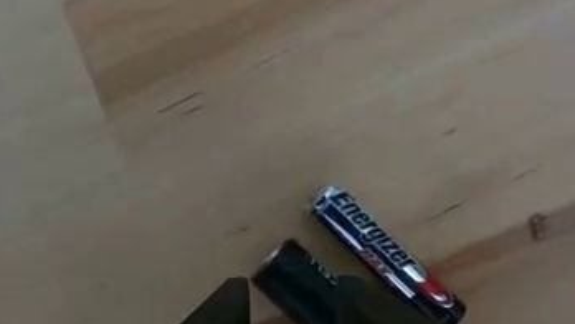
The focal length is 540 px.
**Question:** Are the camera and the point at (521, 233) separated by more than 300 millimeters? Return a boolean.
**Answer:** False

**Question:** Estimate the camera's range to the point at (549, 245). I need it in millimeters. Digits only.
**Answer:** 136

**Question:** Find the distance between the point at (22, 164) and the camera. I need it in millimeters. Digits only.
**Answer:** 129

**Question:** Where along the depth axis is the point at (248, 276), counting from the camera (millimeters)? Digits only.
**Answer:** 131

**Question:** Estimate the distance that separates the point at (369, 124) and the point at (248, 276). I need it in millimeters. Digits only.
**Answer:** 48

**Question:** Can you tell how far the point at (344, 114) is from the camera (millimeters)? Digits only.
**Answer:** 134

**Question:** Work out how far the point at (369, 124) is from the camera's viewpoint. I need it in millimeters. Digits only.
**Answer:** 135

